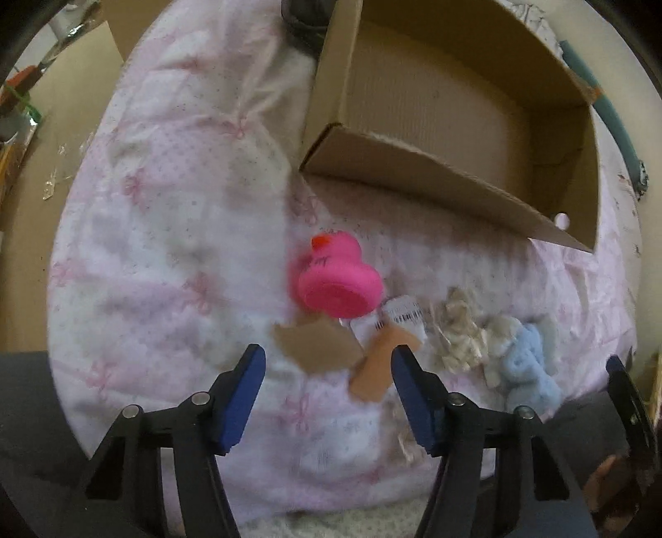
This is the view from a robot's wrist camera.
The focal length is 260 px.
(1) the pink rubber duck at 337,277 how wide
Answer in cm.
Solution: 4.0 cm
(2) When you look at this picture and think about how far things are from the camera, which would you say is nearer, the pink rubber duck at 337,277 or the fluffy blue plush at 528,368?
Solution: the pink rubber duck
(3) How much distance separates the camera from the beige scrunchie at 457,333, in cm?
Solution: 16.4 cm
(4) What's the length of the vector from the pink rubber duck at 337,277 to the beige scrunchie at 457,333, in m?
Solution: 0.106 m
